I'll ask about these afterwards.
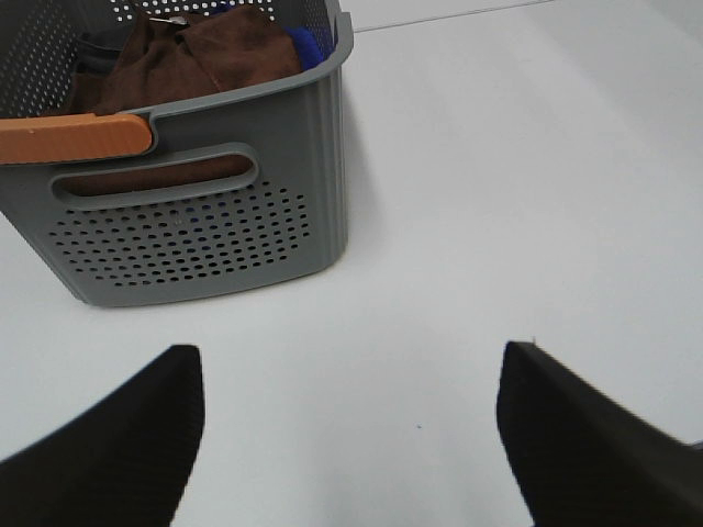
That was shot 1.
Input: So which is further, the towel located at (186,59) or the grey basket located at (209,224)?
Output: the towel
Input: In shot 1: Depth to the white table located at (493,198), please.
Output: roughly 50.1 centimeters
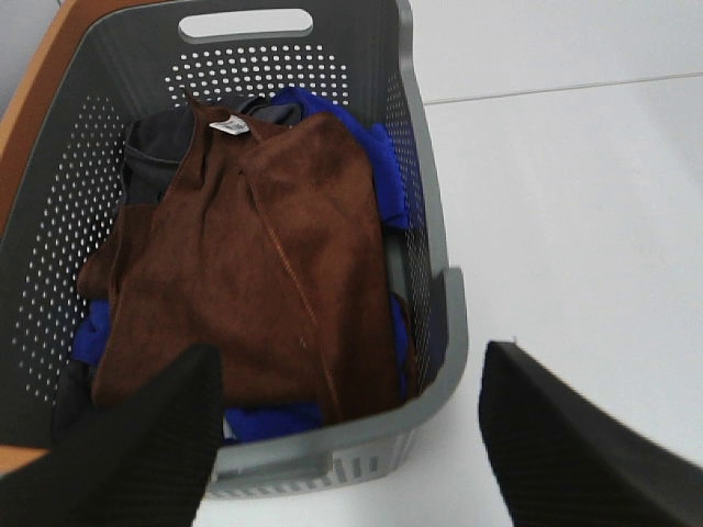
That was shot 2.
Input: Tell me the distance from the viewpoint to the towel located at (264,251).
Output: roughly 37.5 centimeters
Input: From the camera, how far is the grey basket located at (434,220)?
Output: roughly 31.8 centimeters
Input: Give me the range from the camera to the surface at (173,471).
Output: roughly 9.1 centimeters
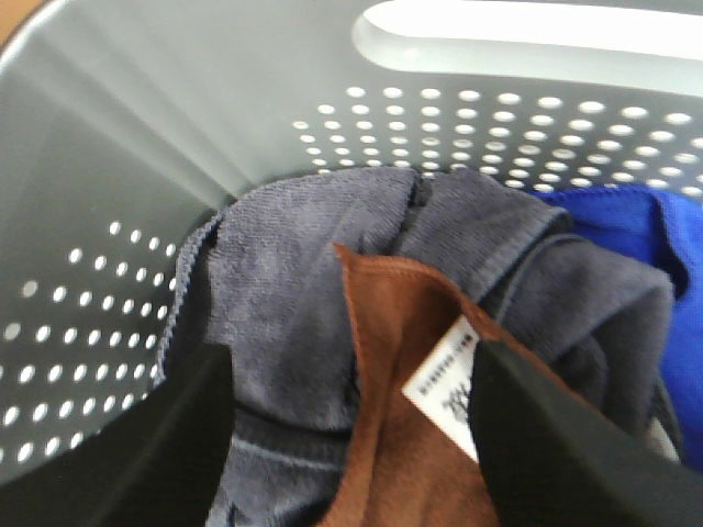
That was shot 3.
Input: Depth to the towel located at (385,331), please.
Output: roughly 15.1 centimeters
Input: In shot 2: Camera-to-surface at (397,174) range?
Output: roughly 46.0 centimeters
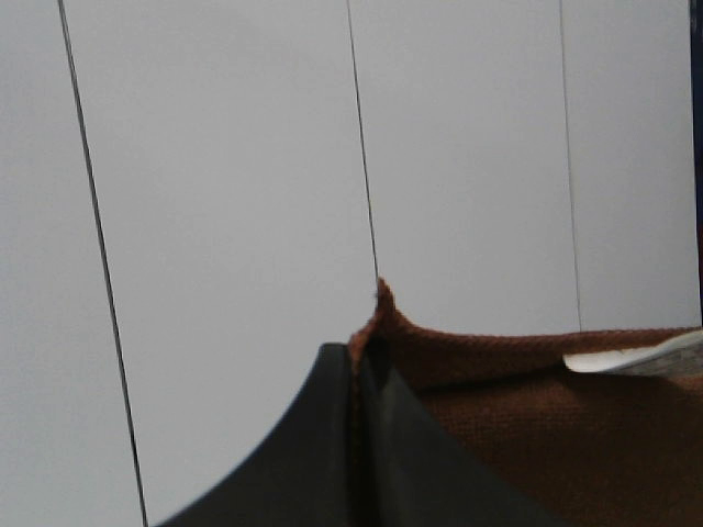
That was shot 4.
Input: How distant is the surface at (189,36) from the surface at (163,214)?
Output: roughly 23.8 centimeters
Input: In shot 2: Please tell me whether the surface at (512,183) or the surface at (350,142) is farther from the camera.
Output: the surface at (512,183)
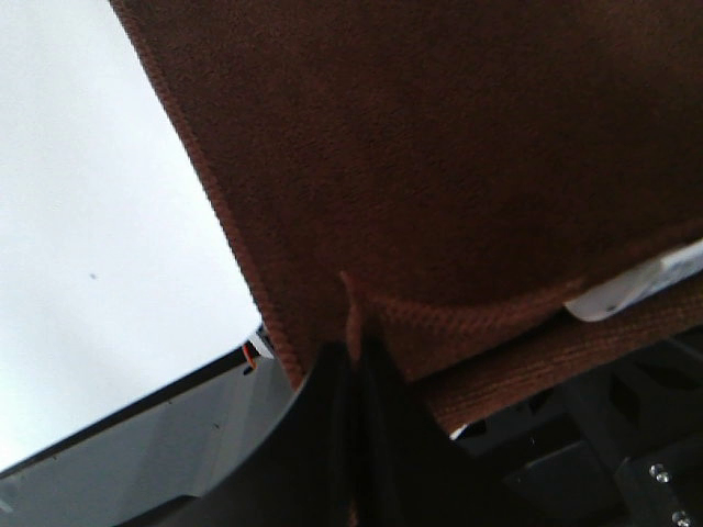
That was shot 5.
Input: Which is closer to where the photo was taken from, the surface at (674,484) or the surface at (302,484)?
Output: the surface at (302,484)
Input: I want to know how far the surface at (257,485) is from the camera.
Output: roughly 6.7 centimeters
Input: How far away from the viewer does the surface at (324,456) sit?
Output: roughly 7.5 centimeters
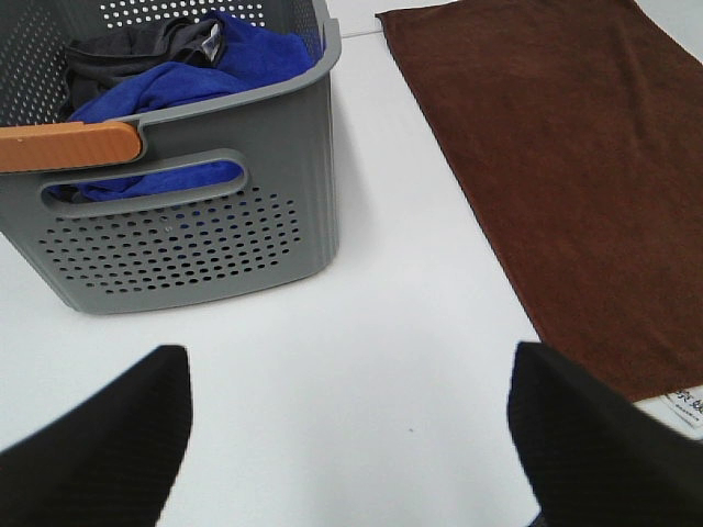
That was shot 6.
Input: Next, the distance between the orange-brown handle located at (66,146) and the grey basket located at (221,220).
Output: roughly 10.6 centimeters
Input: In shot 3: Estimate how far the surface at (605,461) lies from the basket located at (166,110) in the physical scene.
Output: roughly 12.8 centimeters
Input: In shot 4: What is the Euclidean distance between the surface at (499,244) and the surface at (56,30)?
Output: roughly 73.8 centimeters
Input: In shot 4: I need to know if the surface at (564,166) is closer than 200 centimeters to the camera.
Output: yes
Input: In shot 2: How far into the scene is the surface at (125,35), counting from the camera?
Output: roughly 45.7 centimeters
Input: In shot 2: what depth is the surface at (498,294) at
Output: roughly 48.1 centimeters
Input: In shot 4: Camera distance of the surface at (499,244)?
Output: roughly 96.6 centimeters
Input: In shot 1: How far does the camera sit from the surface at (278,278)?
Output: roughly 43.6 centimeters
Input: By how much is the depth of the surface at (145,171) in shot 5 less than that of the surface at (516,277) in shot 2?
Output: 23.2 centimeters
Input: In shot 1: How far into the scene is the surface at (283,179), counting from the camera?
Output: roughly 35.2 centimeters
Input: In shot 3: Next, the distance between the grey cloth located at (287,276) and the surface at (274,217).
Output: roughly 2.2 centimeters
